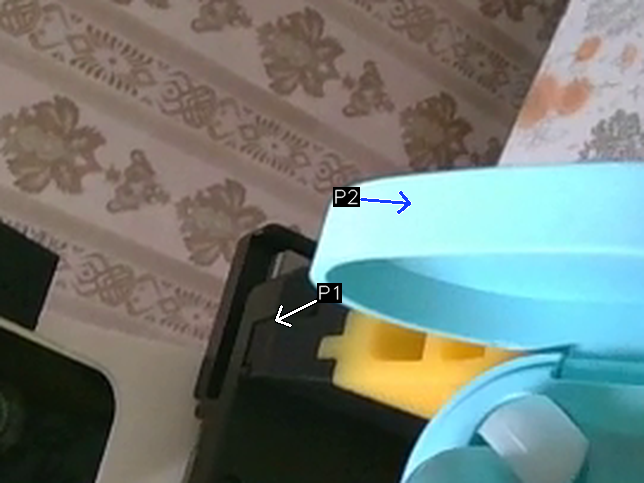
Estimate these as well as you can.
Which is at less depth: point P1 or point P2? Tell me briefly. Point P2 is nearer the lens.
